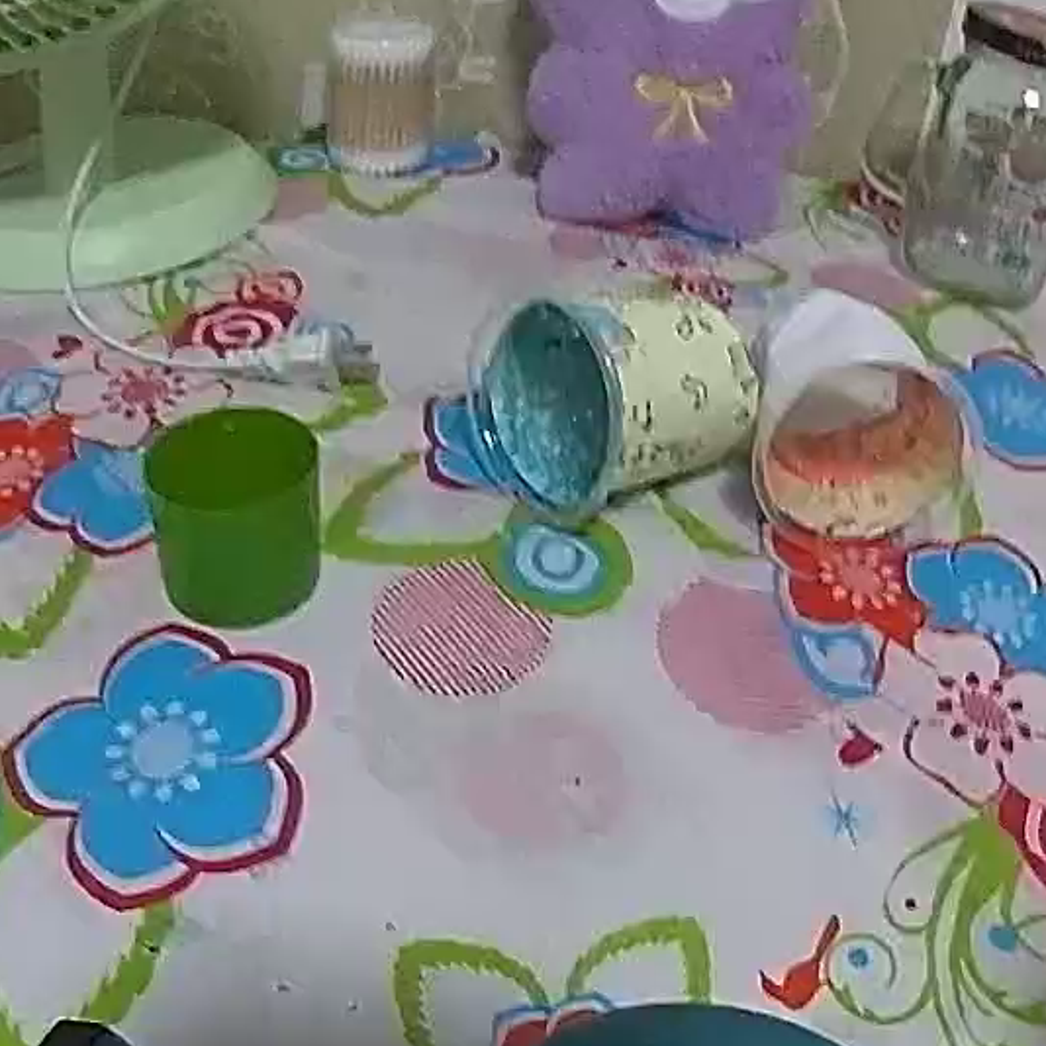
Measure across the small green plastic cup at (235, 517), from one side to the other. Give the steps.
True span: about 4.8 cm
Edge pixels: (152, 520), (321, 515)
Span in the image = sqrt((321 - 152)^2 + (520 - 515)^2) = 169 px
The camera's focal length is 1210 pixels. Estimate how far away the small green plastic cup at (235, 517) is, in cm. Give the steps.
Distance = focal length * true span / span in the image = 1210 * 4.8 / 169 = 34.4 cm
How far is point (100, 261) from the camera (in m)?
0.47
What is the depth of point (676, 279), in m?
0.52
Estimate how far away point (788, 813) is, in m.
0.32
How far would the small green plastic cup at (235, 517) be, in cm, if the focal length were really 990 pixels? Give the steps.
Distance = focal length * true span / span in the image = 990 * 4.8 / 169 = 28.1 cm
